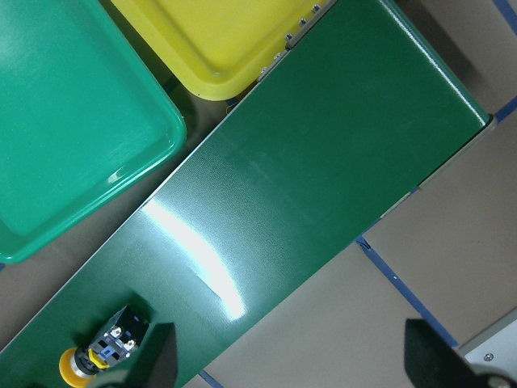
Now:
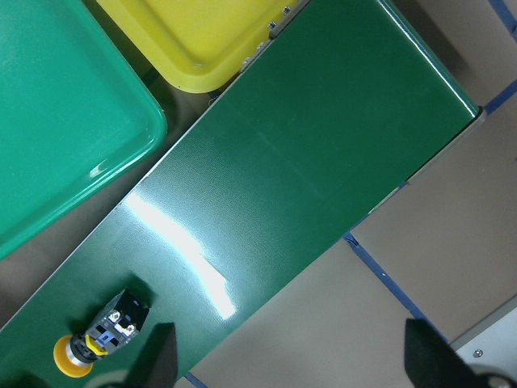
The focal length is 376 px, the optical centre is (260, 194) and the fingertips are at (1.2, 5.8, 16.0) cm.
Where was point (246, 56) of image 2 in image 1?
[264, 66]
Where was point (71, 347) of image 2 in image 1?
[75, 359]
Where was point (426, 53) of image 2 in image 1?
[437, 63]
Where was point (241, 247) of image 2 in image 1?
[250, 256]
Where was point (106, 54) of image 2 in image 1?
[129, 62]
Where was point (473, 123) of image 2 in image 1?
[483, 131]
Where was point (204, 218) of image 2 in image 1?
[218, 226]
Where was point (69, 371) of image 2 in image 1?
[73, 382]
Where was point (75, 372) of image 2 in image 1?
[79, 383]
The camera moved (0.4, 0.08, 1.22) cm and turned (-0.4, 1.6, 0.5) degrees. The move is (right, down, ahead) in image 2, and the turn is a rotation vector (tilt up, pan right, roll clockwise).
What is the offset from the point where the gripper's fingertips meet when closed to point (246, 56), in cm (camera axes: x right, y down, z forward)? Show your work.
Match in image 1: (264, 66)
Lens distortion: small
Without the rotation = (264, 66) rotated by (0.4, -1.6, -0.5) degrees = (252, 63)
Shift in y = 63 − 56 = 7 px, too small to triangulate
Depth by eye ≈ 30.9 cm
Right of the camera = (x − centre x) × depth ÷ focal length = (246 − 260) × 30.9 ÷ 376 = -1.2 cm
Down from the camera = (y − centre y) × depth ÷ focal length = (56 − 194) × 30.9 ÷ 376 = -11.3 cm
Offset = (right, down, depth) − fingertips = (-1.2, -11.3, 30.9) − (1.2, 5.8, 16.0) = (-2.4, -17.1, 14.9) cm
Between the fingers? no
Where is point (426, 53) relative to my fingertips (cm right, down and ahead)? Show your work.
Match in image 1: (437, 63)
Lens distortion: small
Without the rotation = (437, 63) rotated by (0.4, -1.6, -0.5) degrees = (424, 60)
Shift in y = 60 − 53 = 7 px, too small to triangulate
Depth by eye ≈ 27.3 cm
Right of the camera = (x − centre x) × depth ÷ focal length = (426 − 260) × 27.3 ÷ 376 = 12.1 cm
Down from the camera = (y − centre y) × depth ÷ focal length = (53 − 194) × 27.3 ÷ 376 = -10.2 cm
Offset = (right, down, depth) − fingertips = (12.1, -10.2, 27.3) − (1.2, 5.8, 16.0) = (10.9, -16.0, 11.3) cm
Between the fingers? no
